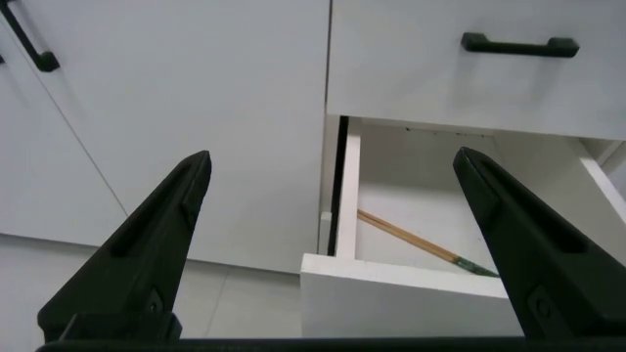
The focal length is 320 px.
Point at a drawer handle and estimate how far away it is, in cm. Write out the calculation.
Location: (561, 47)
Edge pixels: (461, 42), (578, 48)
Apparent size = √((578 - 461)² + (48 - 42)²) = 117 px
Real size ≈ 10.9 cm
Distance from the camera = focal length × real size / apparent size = 320 × 10.9 / 117 = 29.8 cm
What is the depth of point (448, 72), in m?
0.361
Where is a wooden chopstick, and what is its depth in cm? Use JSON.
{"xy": [453, 258], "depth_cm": 47.0}
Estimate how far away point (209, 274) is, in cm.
76.2
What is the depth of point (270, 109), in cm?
41.9
